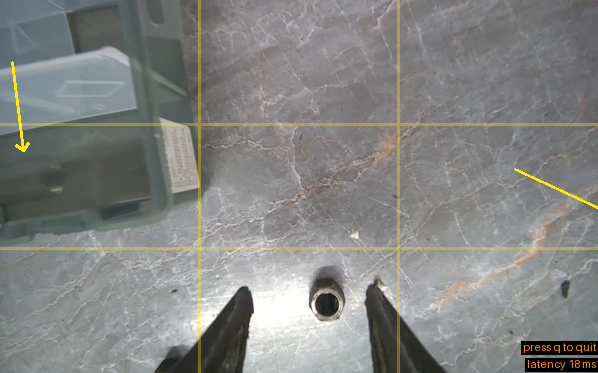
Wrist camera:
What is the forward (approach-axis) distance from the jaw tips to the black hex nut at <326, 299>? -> In the pointing direction, the distance still to close between the jaws and the black hex nut at <326, 299> is 28 millimeters.
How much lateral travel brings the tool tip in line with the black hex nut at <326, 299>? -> Seen from the wrist camera, the black hex nut at <326, 299> is offset from the fingertips by 14 millimeters to the right.
